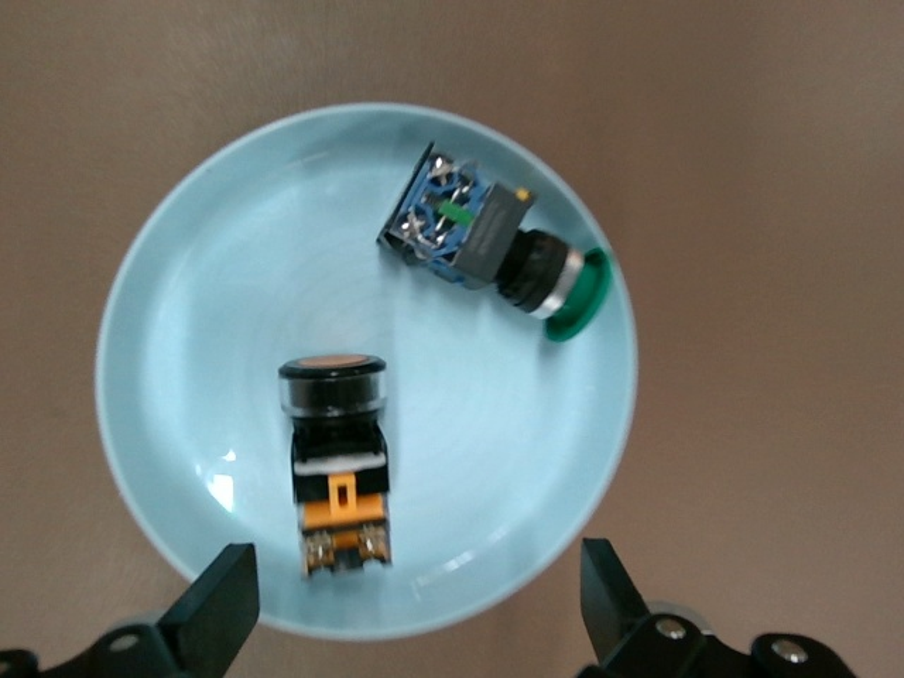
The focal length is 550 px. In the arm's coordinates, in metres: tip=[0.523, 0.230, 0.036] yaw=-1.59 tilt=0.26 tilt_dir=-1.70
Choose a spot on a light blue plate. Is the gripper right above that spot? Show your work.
Light blue plate: at (256, 269)
Spot straight below the gripper: (397, 494)
Gap right in the picture ~ -0.047 m
Gap up in the picture ~ 0.087 m
Picture right, in the arm's axes = (cos(yaw), sin(yaw)) = (cos(-1.59), sin(-1.59)) = (-0.019, -1.000)
Picture up, in the arm's axes = (-sin(yaw), cos(yaw)) = (1.000, -0.019)
Move = gap right * picture right + gap up * picture up = -0.047 * (-0.019, -1.000) + 0.087 * (1.000, -0.019) = (0.088, 0.045) m
New position = tip + move = (0.523, 0.230) + (0.088, 0.045) = (0.611, 0.275) m
Distance to move = sqrt(0.088**2 + 0.045**2) = 0.099 m
Lined up (within 0.02 m)? 0.099 >= 0.02, so no
